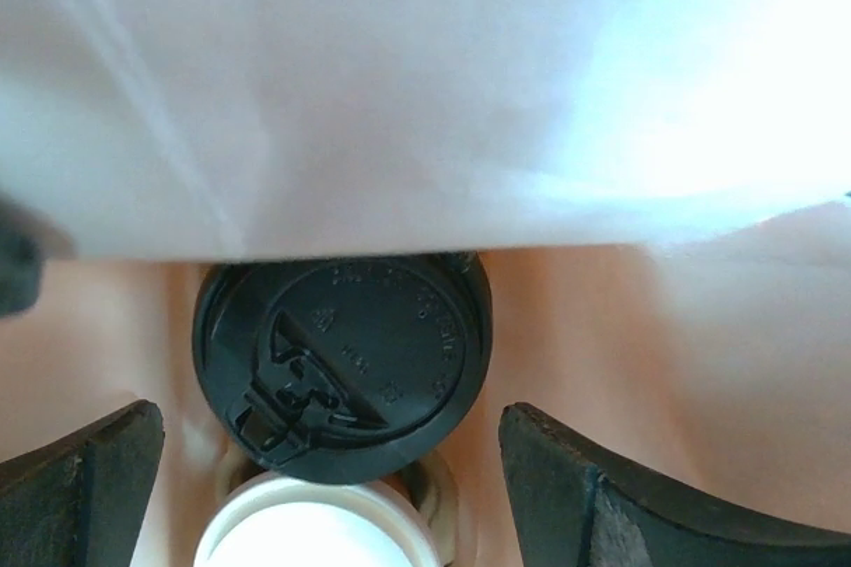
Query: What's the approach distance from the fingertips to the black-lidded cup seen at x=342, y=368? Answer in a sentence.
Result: To be level with the black-lidded cup seen at x=342, y=368, the gripper must still advance 0.5 centimetres.
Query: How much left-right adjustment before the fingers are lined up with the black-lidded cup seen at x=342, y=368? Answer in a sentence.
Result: The off-center distance of the black-lidded cup seen at x=342, y=368 from the gripper centerline is 0.4 centimetres right.
